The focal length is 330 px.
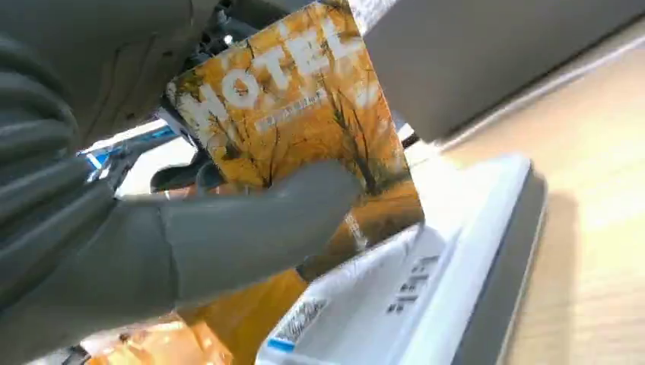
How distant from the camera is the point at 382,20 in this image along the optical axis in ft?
0.928

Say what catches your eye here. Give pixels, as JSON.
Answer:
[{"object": "sensor", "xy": [425, 288]}, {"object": "orange-yellow card", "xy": [304, 114]}]
